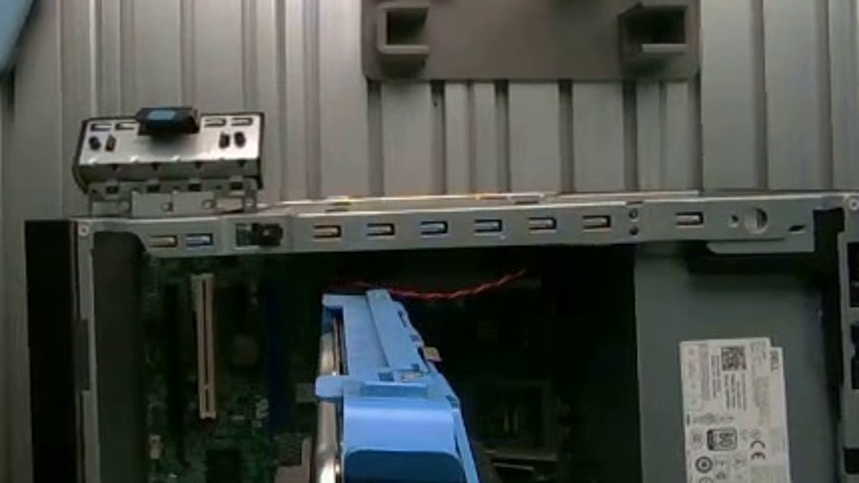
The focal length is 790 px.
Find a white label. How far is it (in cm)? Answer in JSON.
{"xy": [732, 376], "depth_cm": 33.1}
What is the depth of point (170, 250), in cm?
33.0
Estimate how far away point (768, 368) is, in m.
0.330
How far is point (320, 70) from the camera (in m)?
0.502
